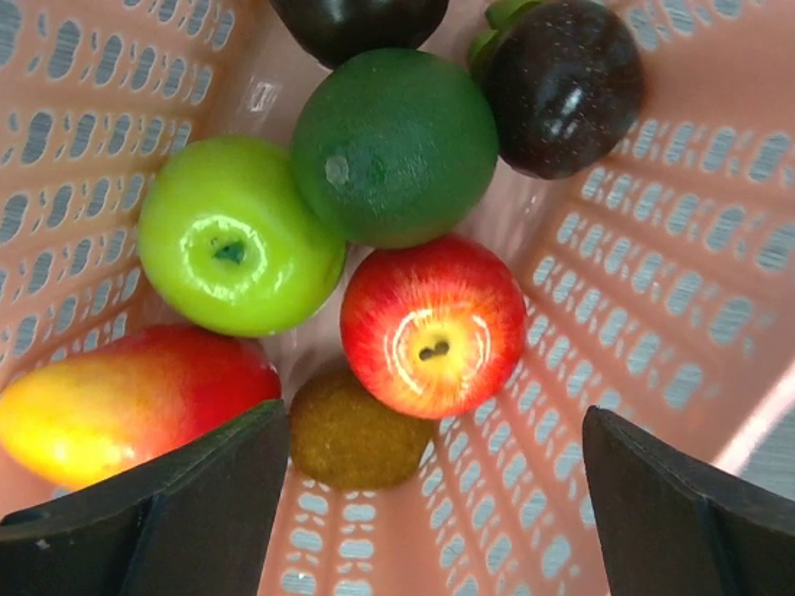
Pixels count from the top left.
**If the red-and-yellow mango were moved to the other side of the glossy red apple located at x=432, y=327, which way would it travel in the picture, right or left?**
Right.

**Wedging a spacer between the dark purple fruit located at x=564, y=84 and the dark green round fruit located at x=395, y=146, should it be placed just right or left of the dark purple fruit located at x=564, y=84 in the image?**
Left.

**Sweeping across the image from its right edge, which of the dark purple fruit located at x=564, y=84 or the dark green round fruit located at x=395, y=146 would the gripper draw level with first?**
The dark purple fruit.

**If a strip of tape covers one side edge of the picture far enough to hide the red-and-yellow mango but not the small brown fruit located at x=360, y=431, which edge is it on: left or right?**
Left.

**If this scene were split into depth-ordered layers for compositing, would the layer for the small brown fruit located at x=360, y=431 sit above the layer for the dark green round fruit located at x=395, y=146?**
No.

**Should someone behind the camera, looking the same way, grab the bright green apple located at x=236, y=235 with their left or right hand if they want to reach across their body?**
Right.

